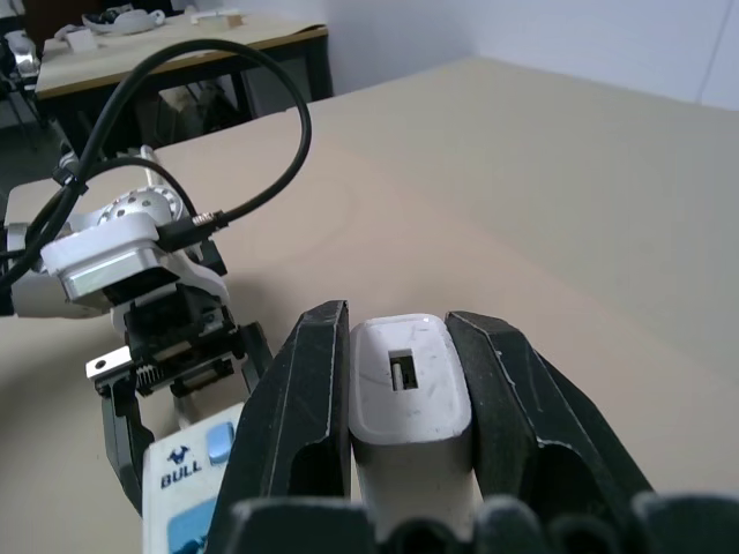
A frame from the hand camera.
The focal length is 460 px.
distance camera the white charger at (x=407, y=394) 8.1 cm
distance camera the spot at pixel (x=280, y=286) 36.3 cm
distance camera the spot at pixel (x=215, y=281) 26.3 cm
